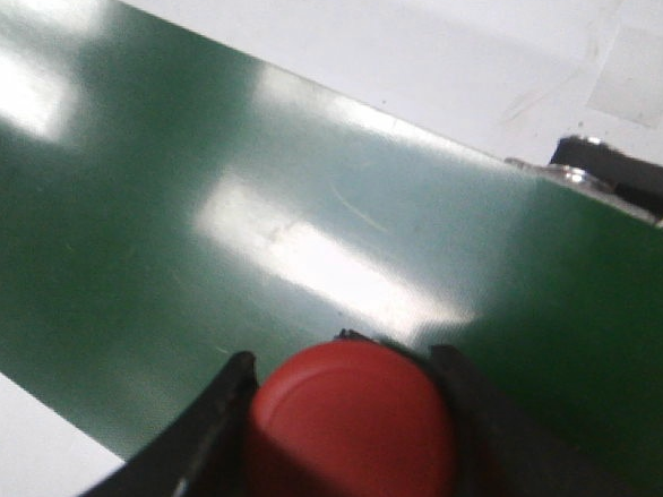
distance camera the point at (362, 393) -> 9.4 centimetres
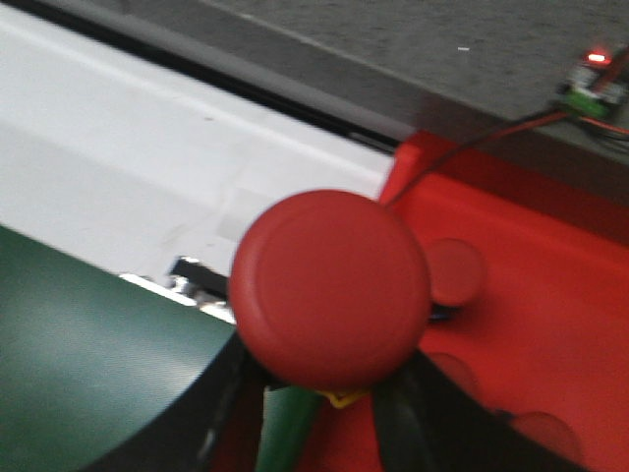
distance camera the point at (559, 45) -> 29.3 centimetres
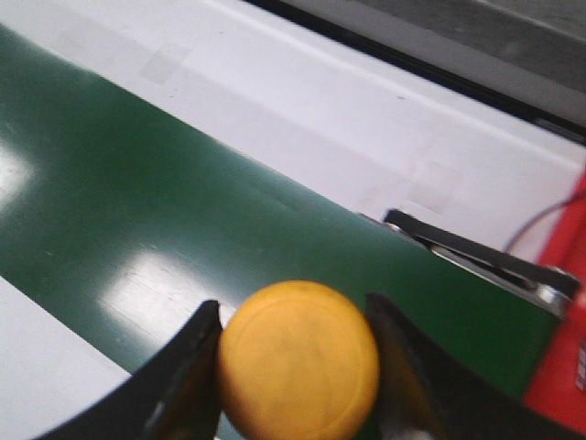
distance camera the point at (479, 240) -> 33.2 centimetres
